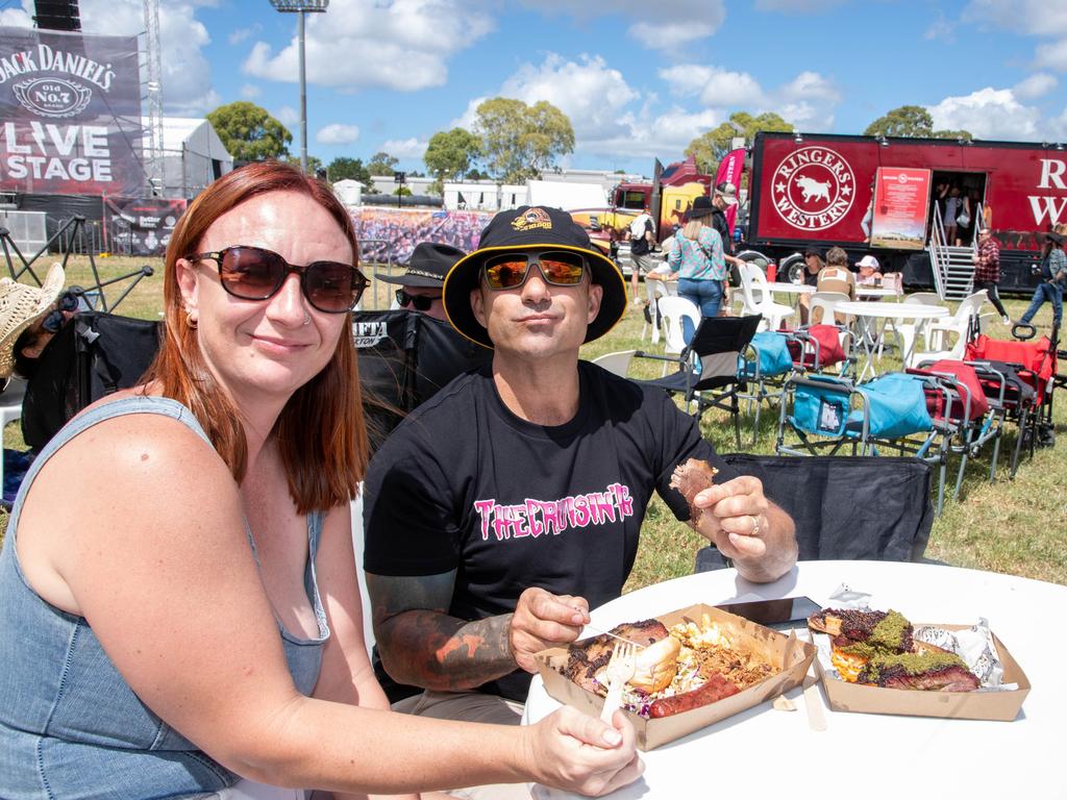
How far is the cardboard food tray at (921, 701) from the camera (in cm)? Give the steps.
Opposite edges: (818, 678), (1026, 675)
True size ≈ 35.4 cm
Apparent size = √((1026 − 818)² + (678 − 675)²) = 208 px
Focal length ≈ 810 px
Distance = focal length × true size ÷ apparent size = 810 × 35.4 ÷ 208 = 137.9 cm
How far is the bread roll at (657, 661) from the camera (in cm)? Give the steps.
Opposite edges: (668, 635), (651, 693)
True size ≈ 10.6 cm
Apparent size = √((668 − 651)² + (693 − 635)²) = 60 px
Distance = focal length × true size ÷ apparent size = 810 × 10.6 ÷ 60 = 143.1 cm
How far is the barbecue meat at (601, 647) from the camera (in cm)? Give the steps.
Opposite edges: (579, 685), (655, 619)
True size ≈ 18.5 cm
Apparent size = √((655 − 579)² + (685 − 619)²) = 101 px
Distance = focal length × true size ÷ apparent size = 810 × 18.5 ÷ 101 = 148.4 cm
